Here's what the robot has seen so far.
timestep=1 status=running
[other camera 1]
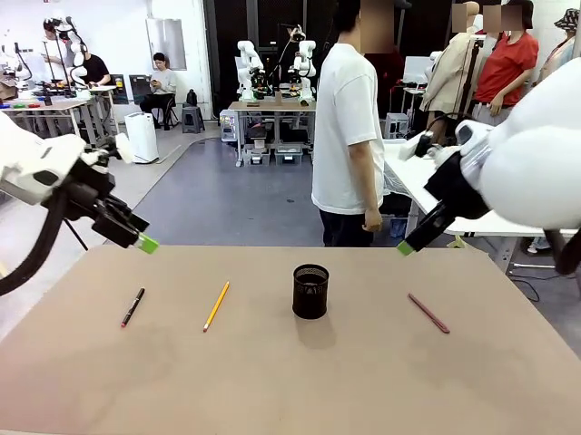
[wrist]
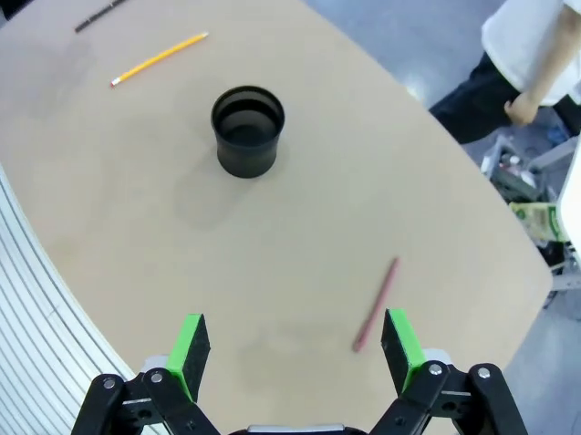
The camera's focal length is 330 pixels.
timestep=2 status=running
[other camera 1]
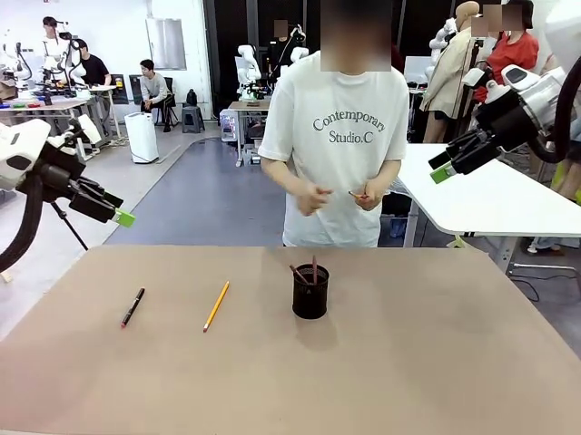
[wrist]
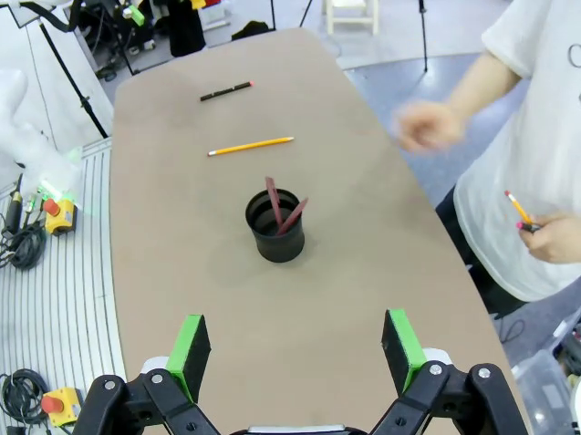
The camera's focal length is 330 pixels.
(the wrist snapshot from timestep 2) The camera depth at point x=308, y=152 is 26 inches.
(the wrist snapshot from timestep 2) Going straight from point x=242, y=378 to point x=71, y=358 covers 18 inches.
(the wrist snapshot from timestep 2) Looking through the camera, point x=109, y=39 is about 107 inches away.
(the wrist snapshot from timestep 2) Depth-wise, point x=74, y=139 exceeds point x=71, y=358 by 41 inches.
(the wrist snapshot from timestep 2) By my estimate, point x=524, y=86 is 84 inches from the camera.
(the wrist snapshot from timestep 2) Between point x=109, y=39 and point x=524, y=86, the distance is 155 inches.
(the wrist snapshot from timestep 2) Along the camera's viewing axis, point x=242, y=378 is 18 inches out.
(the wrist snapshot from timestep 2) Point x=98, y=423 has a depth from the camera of 3 inches.
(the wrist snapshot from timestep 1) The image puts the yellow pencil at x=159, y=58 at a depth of 18 inches.
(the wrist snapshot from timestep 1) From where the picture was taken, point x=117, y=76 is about 18 inches away.
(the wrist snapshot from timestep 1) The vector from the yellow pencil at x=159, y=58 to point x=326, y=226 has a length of 15 inches.
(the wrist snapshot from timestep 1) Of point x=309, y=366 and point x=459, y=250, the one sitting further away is point x=459, y=250.
